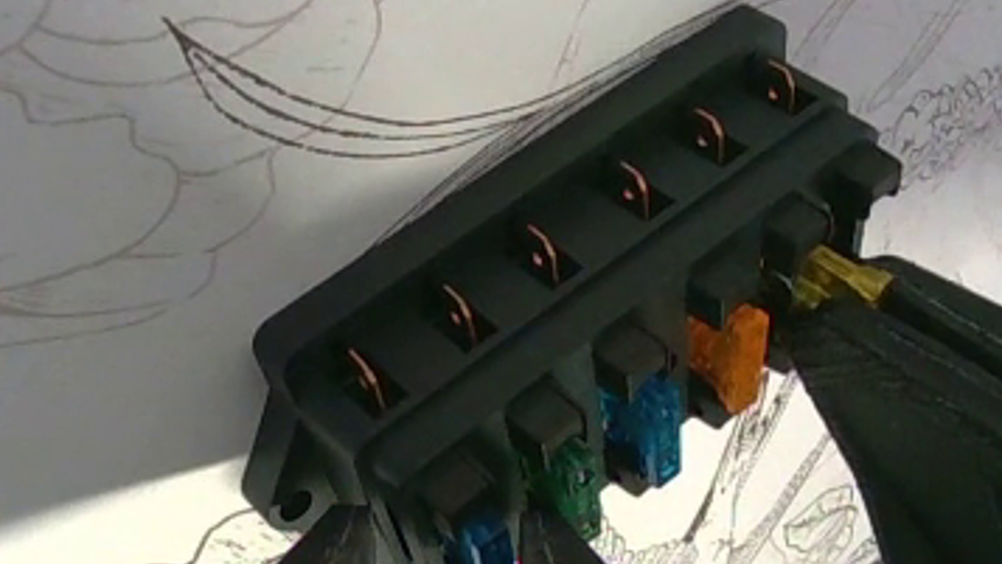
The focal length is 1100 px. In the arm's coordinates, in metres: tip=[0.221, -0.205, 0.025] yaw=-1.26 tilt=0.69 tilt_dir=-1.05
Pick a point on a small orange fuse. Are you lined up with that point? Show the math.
Small orange fuse: pixel (725, 357)
Spot straight below the gripper: (410, 529)
Offset right in the image ≈ 0.051 m
Offset up in the image ≈ 0.010 m
Image right, in the arm's axes = (cos(yaw), sin(yaw)) = (cos(-1.26), sin(-1.26)) = (0.306, -0.952)
Image up, in the arm's axes = (-sin(yaw), cos(yaw)) = (0.952, 0.306)
Move = offset right * image right + offset up * image up = 0.051 * (0.306, -0.952) + 0.010 * (0.952, 0.306) = (0.025, -0.045) m
Target = tip + move = (0.221, -0.205) + (0.025, -0.045) = (0.246, -0.250) m
Distance to move = sqrt(0.025^2 + (-0.045)^2) = 0.051 m
Lined up (within 0.02 m)? 0.051 >= 0.02, so no
